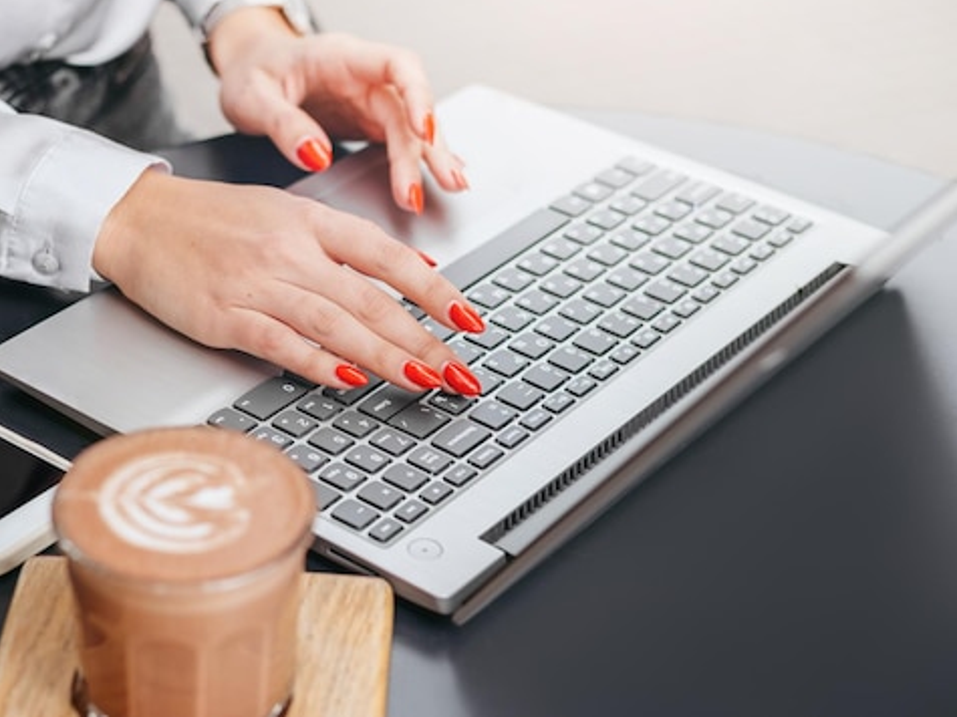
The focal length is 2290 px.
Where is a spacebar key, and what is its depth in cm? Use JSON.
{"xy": [504, 246], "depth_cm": 110.6}
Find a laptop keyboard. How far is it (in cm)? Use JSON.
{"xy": [528, 339], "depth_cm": 102.7}
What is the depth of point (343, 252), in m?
1.051
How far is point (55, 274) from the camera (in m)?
1.076
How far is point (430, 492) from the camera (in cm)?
92.2
